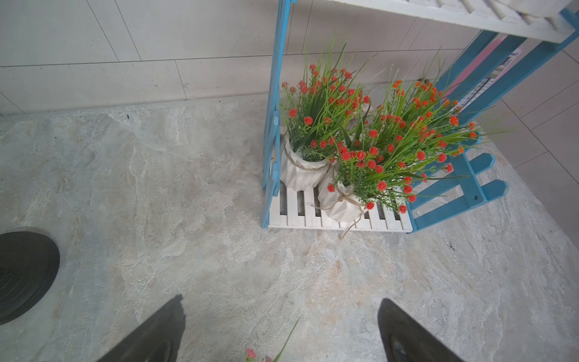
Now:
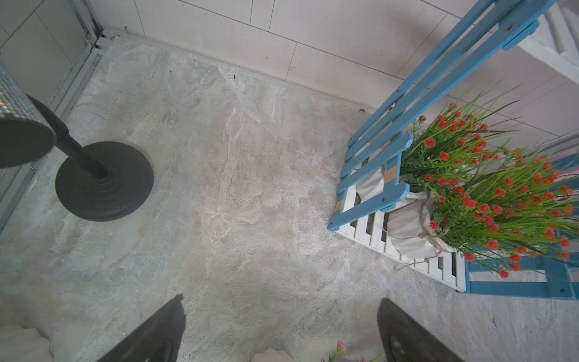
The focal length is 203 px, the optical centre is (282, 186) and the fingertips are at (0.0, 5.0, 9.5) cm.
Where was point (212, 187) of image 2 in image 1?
[126, 236]
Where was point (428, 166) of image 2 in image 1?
[305, 135]
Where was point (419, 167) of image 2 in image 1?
[301, 138]
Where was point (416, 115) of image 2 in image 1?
[277, 91]
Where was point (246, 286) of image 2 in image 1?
[187, 321]
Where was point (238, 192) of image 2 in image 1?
[157, 229]
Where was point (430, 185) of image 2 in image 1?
[316, 150]
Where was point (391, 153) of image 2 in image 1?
[271, 135]
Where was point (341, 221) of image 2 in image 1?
[270, 214]
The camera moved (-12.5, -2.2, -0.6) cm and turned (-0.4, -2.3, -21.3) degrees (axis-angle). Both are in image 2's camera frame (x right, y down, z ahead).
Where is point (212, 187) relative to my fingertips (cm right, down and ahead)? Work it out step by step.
Same point in image 1: (126, 236)
Lens distortion: small
With the camera's turn undone = (126, 236) rotated by (0.4, 2.3, 21.3) degrees = (132, 176)
Shift in x = 132 - 212 = -80 px
Pixels from centre = 132 - 282 = -150 px
Depth = (focal length * move right - pixels from centre * move ahead) / shift = (203 * (-12.5) - (-150) * (-0.6)) / (-80) = (-2537.5 - 90) / (-80) = -2627.5 / (-80) = 32.8 cm
Right of the camera ≈ -11.5 cm
Down from the camera ≈ 0.0 cm
From the fingertips = (right, down, depth) - fingertips = (-11.5, 0.0, 32.8) - (0.0, 5.0, 9.5) = (-11.5, -5.0, 23.3) cm
Between the fingers? no
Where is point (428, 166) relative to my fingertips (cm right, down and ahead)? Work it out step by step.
Same point in image 1: (305, 135)
Lens distortion: small
With the camera's turn undone = (305, 135) rotated by (0.4, 2.3, 21.3) degrees = (331, 147)
Shift in x = 331 - 428 = -97 px
Pixels from centre = 331 - 282 = 49 px
Depth = (focal length * move right - pixels from centre * move ahead) / shift = (203 * (-12.5) - 49 * (-0.6)) / (-97) = (-2537.5 - (-29.4)) / (-97) = -2508.1 / (-97) = 25.9 cm
Right of the camera ≈ 18.6 cm
Down from the camera ≈ -2.4 cm
From the fingertips = (right, down, depth) - fingertips = (18.6, -2.4, 25.9) - (0.0, 5.0, 9.5) = (18.6, -7.4, 16.4) cm
Between the fingers? no
